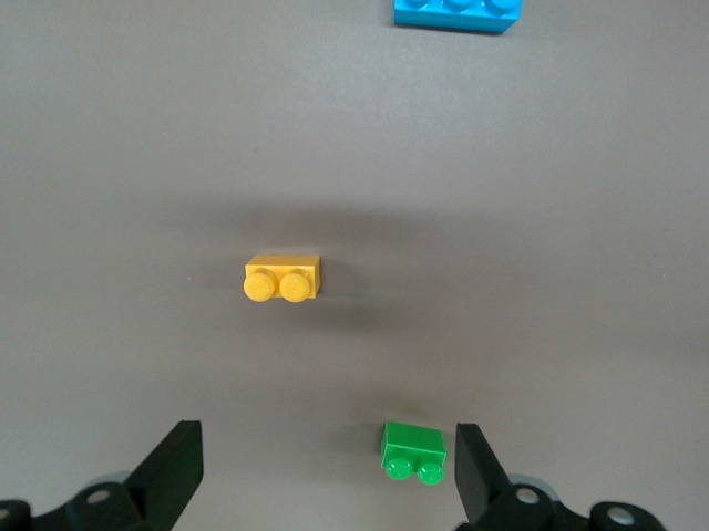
[request] If some code reports x(the yellow block located at [274, 276]) < x(the green two-stud brick located at [412, 448]) for this photo, which way across the image, left or right, does its x-axis run?
A. right B. left
[reply] A
[request] From the camera's view, to catch the yellow block located at [274, 276] before it topples sideways into the green two-stud brick located at [412, 448], put the support on its right or left side?
A. left B. right
[reply] B
